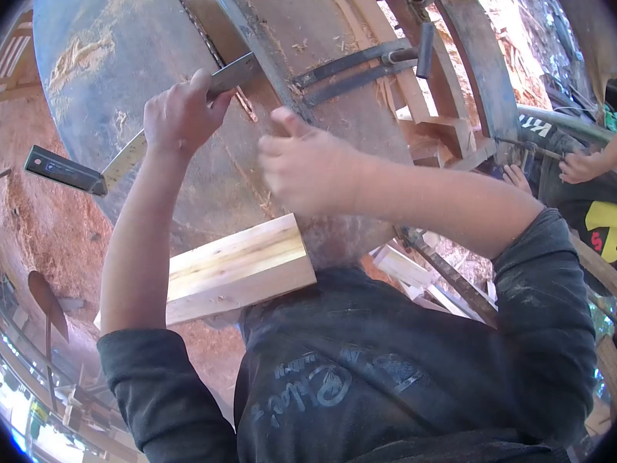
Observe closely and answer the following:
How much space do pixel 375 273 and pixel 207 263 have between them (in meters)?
1.494

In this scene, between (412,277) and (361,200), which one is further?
(412,277)

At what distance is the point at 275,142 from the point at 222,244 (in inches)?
9.52

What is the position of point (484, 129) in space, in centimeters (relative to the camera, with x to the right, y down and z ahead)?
(55.5, -31.7, 54.1)

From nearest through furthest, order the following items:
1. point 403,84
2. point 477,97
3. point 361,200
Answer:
point 361,200, point 403,84, point 477,97

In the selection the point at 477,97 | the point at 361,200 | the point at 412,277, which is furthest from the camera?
the point at 412,277

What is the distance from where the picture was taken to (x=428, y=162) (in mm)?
519

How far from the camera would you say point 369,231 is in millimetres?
502

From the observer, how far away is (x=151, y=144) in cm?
23.9

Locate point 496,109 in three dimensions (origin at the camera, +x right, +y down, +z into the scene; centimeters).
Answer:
(60.7, -38.9, 50.6)

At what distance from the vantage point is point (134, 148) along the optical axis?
10.62 inches

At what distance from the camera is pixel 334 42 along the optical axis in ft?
1.026

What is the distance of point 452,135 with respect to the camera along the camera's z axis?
0.518m

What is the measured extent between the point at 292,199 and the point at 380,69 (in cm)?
31.0

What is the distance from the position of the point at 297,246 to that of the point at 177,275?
8.72 inches

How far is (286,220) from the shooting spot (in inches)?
16.45

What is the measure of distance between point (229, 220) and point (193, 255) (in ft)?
0.323

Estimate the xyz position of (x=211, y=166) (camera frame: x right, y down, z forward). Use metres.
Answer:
(-0.168, -0.112, 0.375)

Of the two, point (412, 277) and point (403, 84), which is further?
point (412, 277)

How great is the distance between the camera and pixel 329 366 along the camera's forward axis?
0.621ft

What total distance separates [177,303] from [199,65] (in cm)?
38.5

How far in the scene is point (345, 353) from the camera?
203 mm
